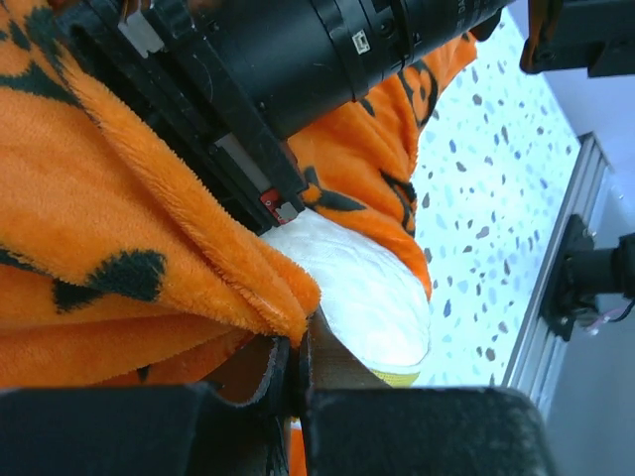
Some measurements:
Estimate the extra distance from the camera to the spot at (355, 155) compared with the spot at (290, 371). Report lengths in cm.

about 15.0 cm

Which of the spot at (585, 109) and the spot at (580, 425) is the camera farther from?

the spot at (585, 109)

Looking at this photo, would you say the spot at (540, 82) is nearer to the camera than the spot at (519, 322)? Yes or no?

no

